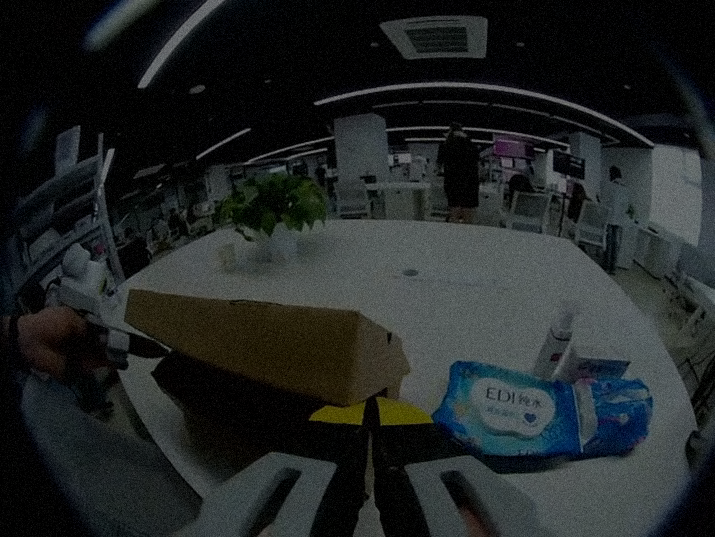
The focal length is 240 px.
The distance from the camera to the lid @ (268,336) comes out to ten centimetres.
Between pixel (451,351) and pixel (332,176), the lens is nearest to pixel (451,351).
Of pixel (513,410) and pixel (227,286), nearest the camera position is pixel (513,410).
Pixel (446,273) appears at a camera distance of fifty-eight centimetres.
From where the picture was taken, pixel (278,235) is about seventy-two centimetres away.
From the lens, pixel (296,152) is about five hundred twenty-three centimetres away.
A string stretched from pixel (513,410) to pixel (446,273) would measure forty-two centimetres.
